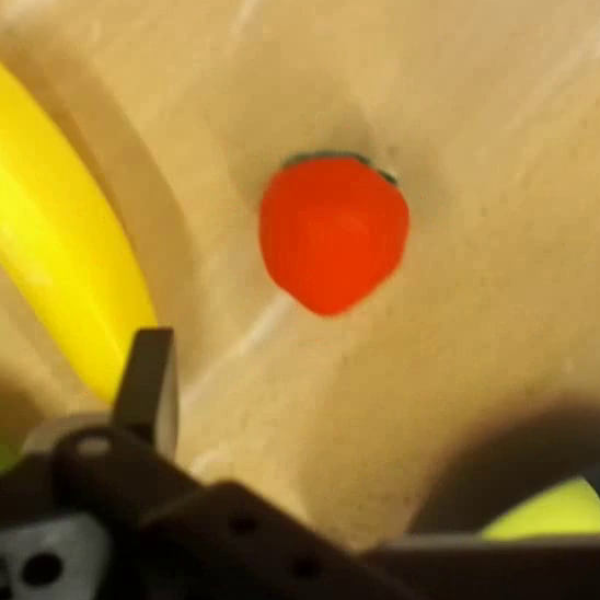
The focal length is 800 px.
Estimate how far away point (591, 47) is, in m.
0.255
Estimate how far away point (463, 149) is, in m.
0.263
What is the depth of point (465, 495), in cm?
31.2
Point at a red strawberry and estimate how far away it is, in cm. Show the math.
Position in the image: (335, 231)
Endpoints: (275, 282), (384, 173)
Size in the image = sqrt((384 - 275)^2 + (282 - 173)^2) = 154 px
Real size ≈ 4.7 cm
Depth = focal length * real size / size in the image = 800 * 4.7 / 154 = 24.4 cm
